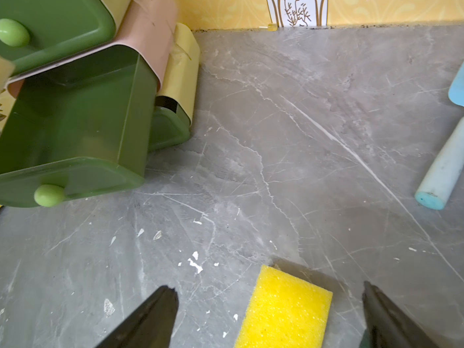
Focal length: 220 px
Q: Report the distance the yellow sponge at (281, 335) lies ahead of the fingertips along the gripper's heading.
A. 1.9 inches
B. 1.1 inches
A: A
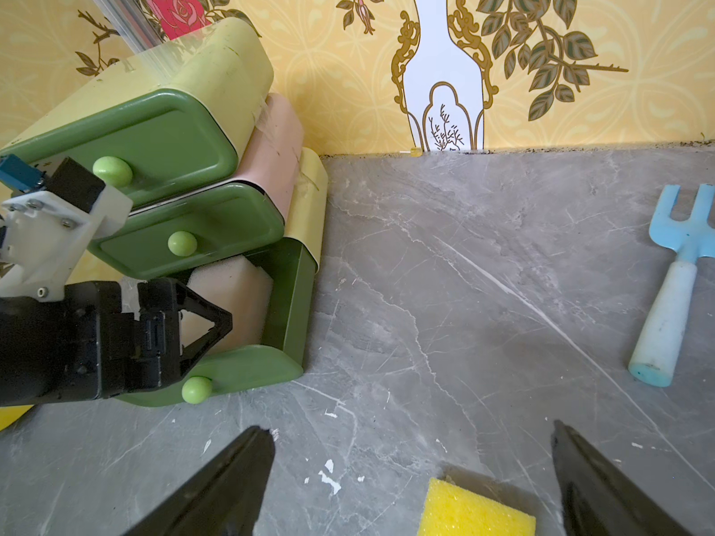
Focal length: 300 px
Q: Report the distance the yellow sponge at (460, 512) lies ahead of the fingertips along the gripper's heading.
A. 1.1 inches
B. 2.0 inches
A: B
